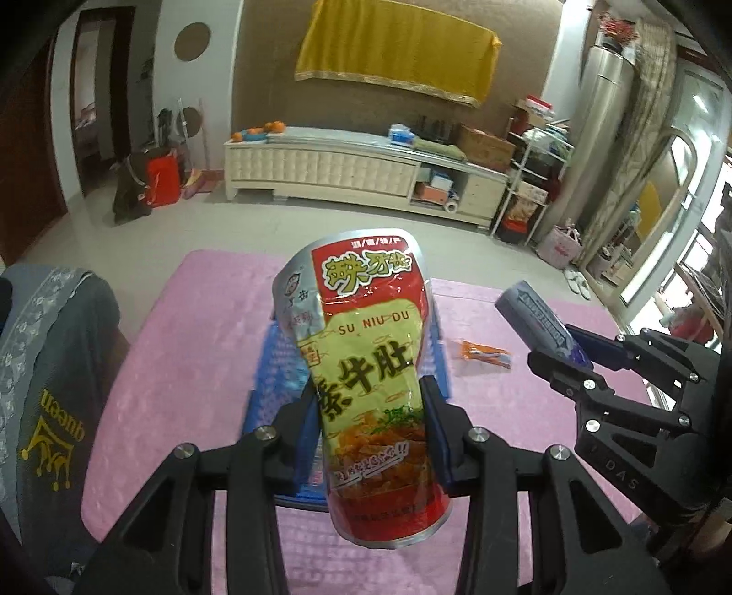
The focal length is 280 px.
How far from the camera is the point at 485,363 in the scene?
41.9cm

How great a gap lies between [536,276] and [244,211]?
1.704 m

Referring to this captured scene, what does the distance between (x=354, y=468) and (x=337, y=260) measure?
7.9 cm

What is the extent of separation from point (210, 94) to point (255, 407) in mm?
1897

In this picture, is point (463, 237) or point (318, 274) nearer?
point (318, 274)

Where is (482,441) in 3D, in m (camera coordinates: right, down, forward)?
(0.032, 0.038, 0.069)

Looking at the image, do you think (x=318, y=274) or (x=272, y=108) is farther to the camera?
(x=272, y=108)

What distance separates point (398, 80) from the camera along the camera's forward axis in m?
1.191

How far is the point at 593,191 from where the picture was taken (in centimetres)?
129.7

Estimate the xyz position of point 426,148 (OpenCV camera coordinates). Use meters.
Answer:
(0.301, -0.844, 1.307)

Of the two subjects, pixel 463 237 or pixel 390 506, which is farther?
pixel 463 237

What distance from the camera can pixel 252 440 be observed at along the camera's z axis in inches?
2.72

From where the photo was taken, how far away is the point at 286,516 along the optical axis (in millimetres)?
226

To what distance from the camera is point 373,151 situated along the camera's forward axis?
1283mm

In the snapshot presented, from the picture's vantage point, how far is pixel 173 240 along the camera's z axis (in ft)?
3.660

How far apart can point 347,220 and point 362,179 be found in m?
0.247

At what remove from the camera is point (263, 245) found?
46.92 inches

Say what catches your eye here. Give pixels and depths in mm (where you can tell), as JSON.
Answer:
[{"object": "blue basket", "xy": [270, 380], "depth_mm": 231}, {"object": "grey cushioned seat", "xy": [51, 366]}]
